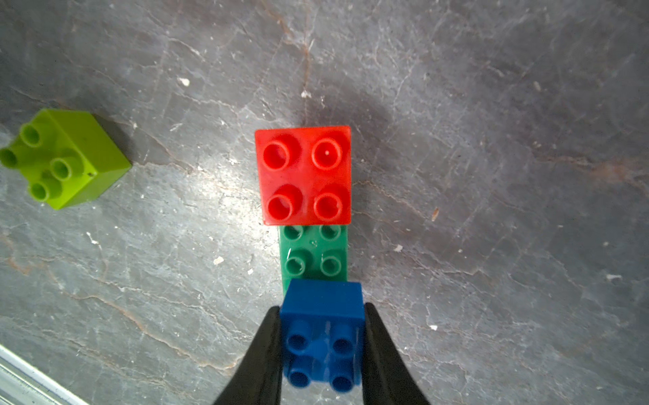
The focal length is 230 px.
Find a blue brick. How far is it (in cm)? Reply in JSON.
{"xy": [323, 313], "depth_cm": 8.6}
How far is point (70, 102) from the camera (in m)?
0.114
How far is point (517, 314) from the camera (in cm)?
12.9
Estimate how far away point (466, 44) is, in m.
0.098
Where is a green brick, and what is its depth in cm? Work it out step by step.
Pixel: (312, 246)
Edge pixels: (280, 260), (346, 257)
Size in the image = sqrt((346 - 280)**2 + (260 - 257)**2) = 66 px
Actual size ~ 3.0 cm
Distance from the camera = focal length * actual size / size in the image = 230 * 3.0 / 66 = 10.5 cm
